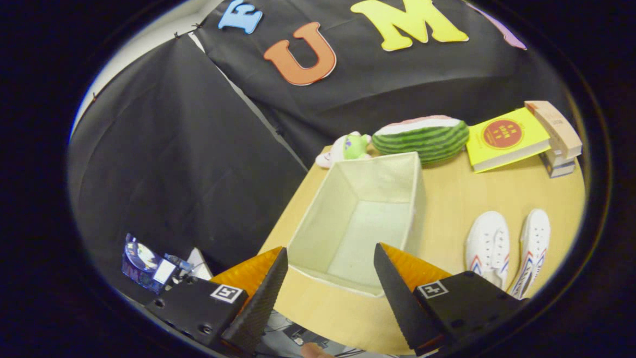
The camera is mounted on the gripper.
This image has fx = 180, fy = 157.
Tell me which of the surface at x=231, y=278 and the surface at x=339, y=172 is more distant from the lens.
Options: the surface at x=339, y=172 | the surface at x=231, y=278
the surface at x=339, y=172
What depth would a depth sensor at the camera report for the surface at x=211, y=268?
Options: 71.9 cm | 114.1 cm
71.9 cm
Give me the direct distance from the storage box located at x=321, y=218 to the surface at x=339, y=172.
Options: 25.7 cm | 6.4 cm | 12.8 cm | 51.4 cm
12.8 cm
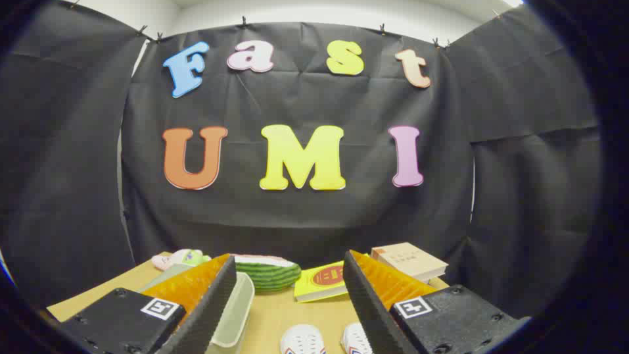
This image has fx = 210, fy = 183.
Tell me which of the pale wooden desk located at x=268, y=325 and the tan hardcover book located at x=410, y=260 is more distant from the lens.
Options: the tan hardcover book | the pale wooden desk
the tan hardcover book
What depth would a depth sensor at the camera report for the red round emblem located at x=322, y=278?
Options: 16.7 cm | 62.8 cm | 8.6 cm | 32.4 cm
62.8 cm
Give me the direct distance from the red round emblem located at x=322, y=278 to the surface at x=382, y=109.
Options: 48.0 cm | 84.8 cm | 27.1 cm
84.8 cm
